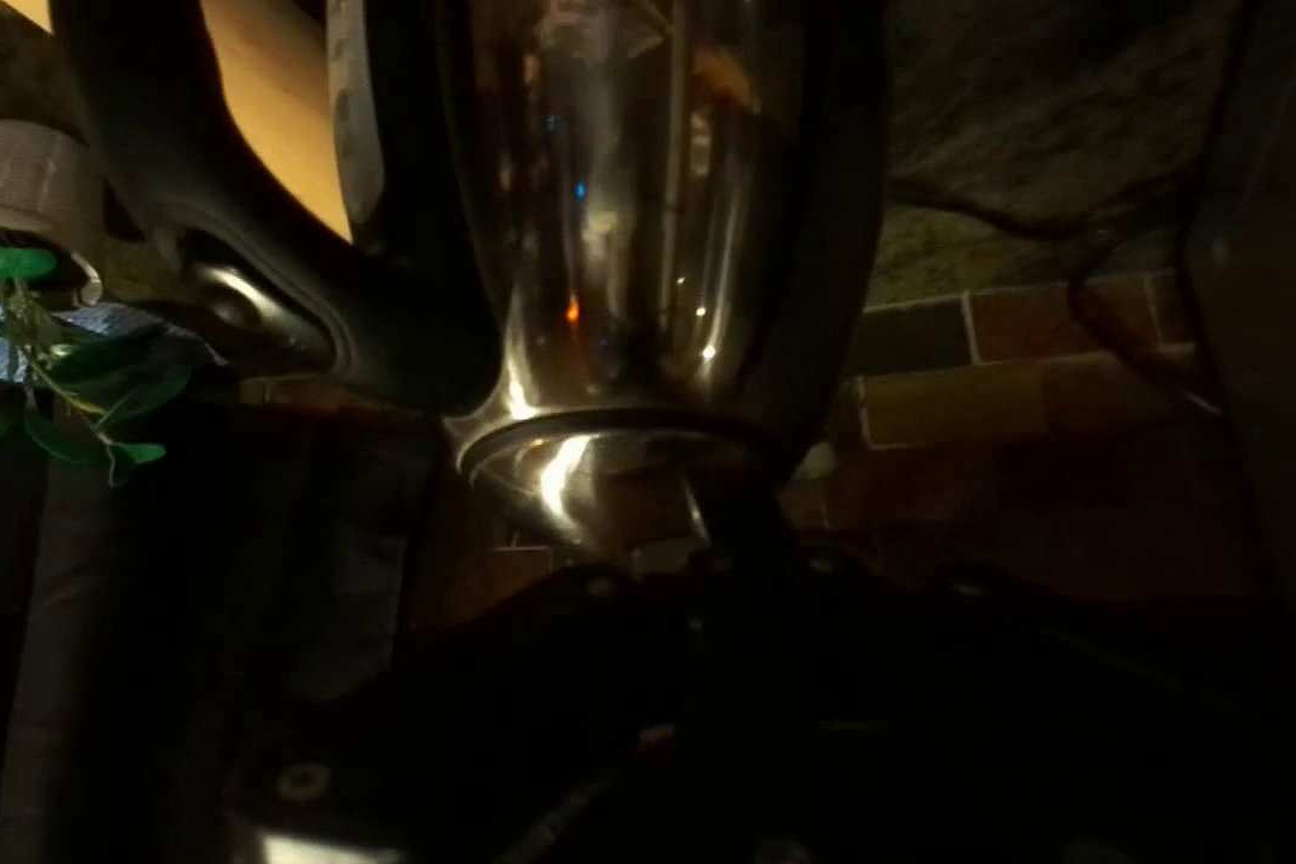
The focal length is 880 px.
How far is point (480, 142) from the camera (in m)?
0.21
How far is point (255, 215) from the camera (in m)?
0.17
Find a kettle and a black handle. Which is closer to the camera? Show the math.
Kettle: pixel (591, 292), depth ≈ 20.1 cm
Black handle: pixel (403, 319), depth ≈ 17.9 cm
Comparison: 17.9 < 20.1
Closer to the camera: black handle
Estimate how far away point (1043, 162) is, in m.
0.45
